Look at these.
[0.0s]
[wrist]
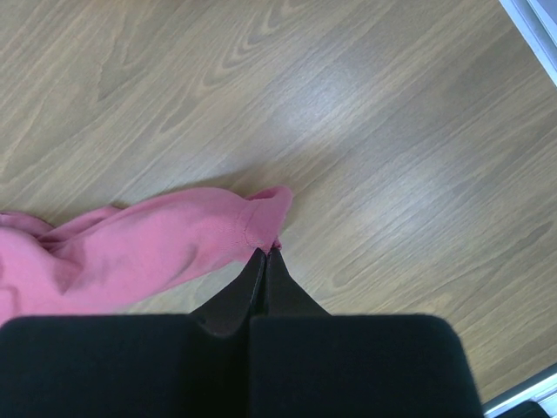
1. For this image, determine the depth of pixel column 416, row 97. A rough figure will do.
It's about 11 inches away.
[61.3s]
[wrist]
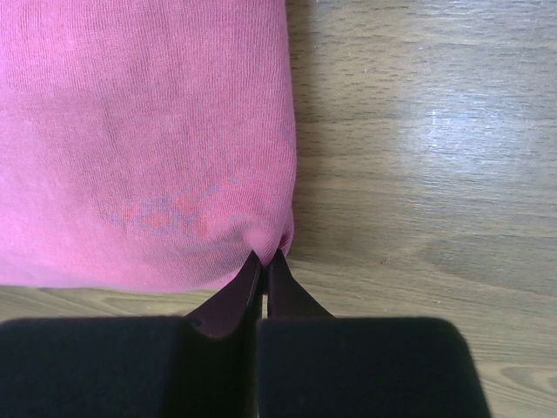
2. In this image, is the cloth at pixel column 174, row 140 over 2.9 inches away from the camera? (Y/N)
Y
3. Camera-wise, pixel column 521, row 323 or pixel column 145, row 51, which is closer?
Pixel column 145, row 51 is closest.
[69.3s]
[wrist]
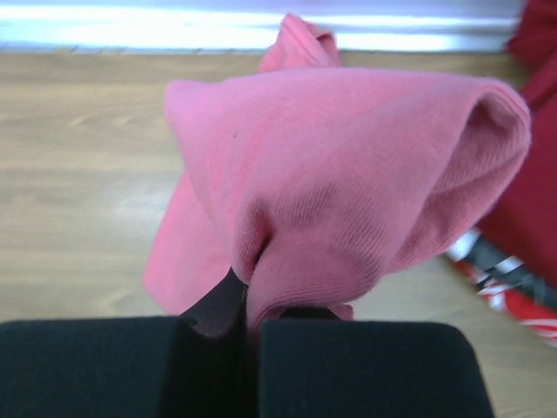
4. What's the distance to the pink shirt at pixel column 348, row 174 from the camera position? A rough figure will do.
I'd estimate 3 inches.
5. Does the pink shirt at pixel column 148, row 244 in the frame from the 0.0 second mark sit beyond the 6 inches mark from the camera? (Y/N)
Y
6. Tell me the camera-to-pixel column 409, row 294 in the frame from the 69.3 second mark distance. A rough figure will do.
Looks like 11 inches.
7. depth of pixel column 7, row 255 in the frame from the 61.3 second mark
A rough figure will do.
Approximately 7 inches.
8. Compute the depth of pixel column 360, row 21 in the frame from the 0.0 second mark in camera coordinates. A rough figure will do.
Somewhere near 11 inches.
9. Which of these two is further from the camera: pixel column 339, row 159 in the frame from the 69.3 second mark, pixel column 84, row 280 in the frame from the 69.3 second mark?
It's pixel column 84, row 280 in the frame from the 69.3 second mark.
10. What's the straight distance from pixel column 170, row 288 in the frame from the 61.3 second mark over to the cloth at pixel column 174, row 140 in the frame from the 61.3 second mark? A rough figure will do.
Best guess: 3 inches.
